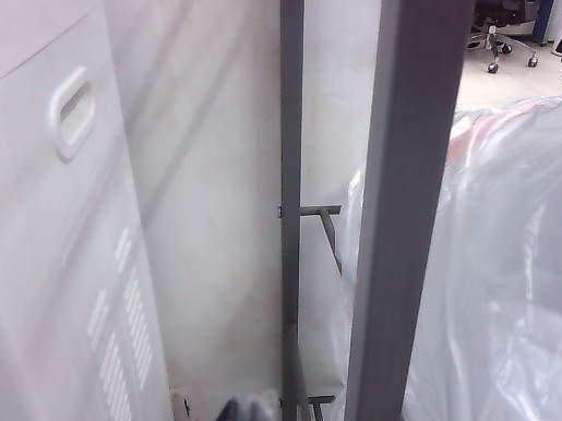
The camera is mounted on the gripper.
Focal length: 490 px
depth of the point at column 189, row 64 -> Depth: 54.8 cm.
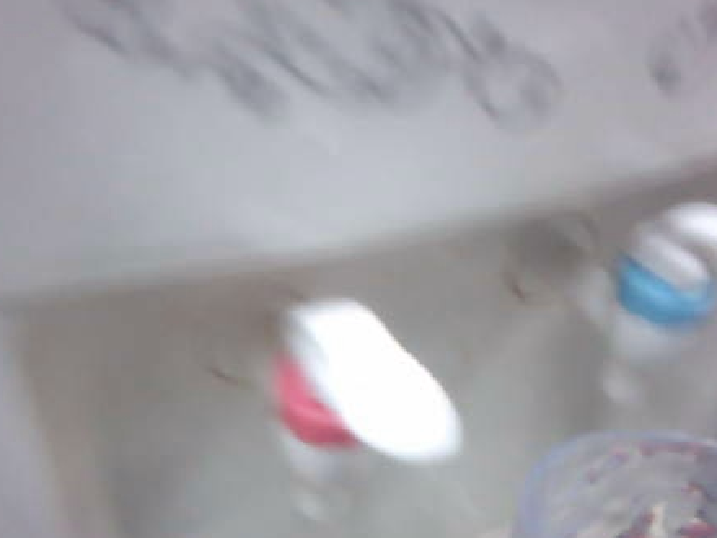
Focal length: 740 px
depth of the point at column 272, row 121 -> Depth: 12.0 cm.
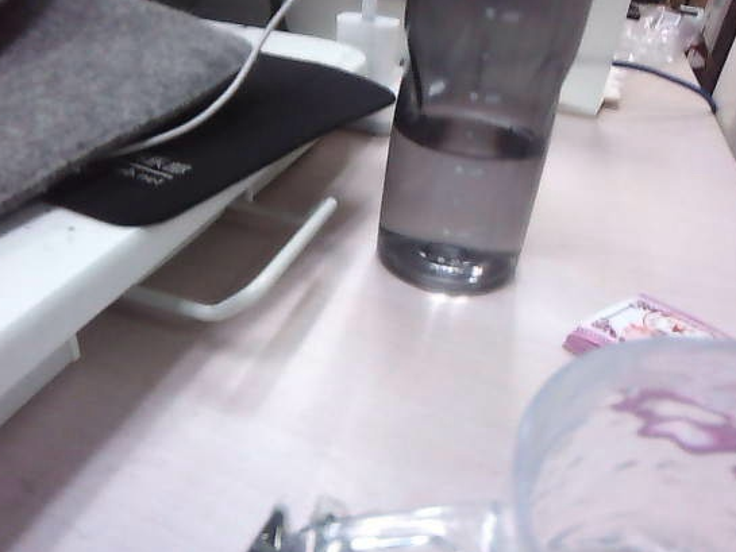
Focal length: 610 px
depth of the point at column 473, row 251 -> Depth: 27.6 cm.
